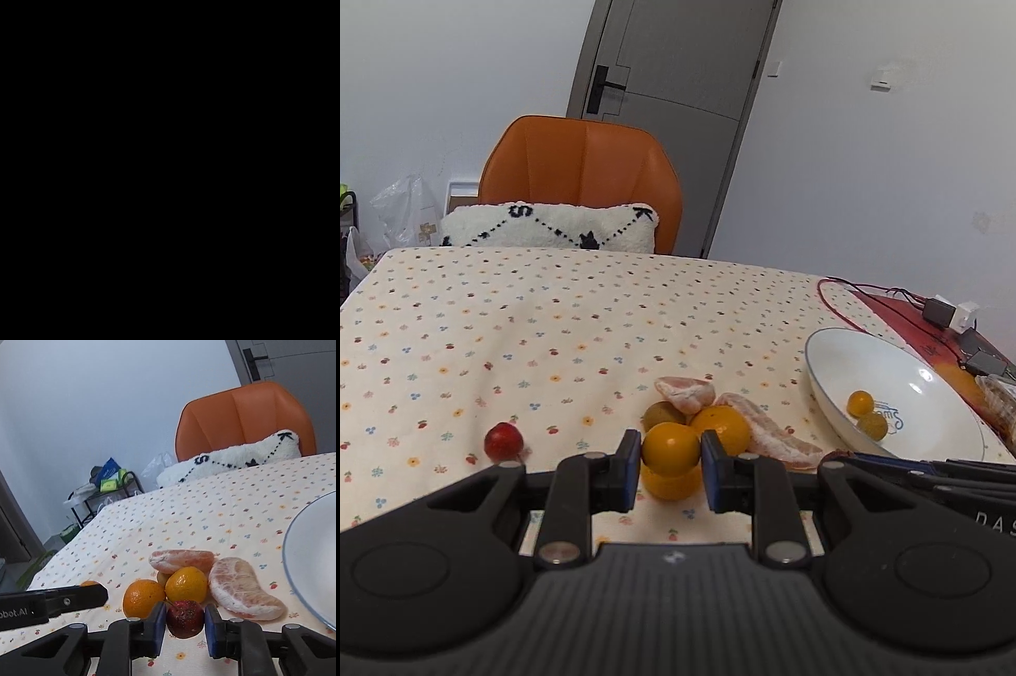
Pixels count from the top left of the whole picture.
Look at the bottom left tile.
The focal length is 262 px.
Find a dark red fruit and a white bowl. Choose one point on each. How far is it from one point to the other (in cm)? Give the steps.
Dark red fruit: at (184, 619), depth ≈ 12.5 cm
White bowl: at (302, 594), depth ≈ 15.5 cm
Offset across the image ≈ 7.5 cm
Depth offset = 15.5 - 12.5 = 3.0 cm
Straight-line distance = sqrt(offset across the image^2 + depth offset^2) = sqrt(7.5^2 + 3.0^2) = 8.1 cm
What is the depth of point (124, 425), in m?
1.829
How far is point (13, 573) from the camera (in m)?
2.527
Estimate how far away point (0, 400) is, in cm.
180.8
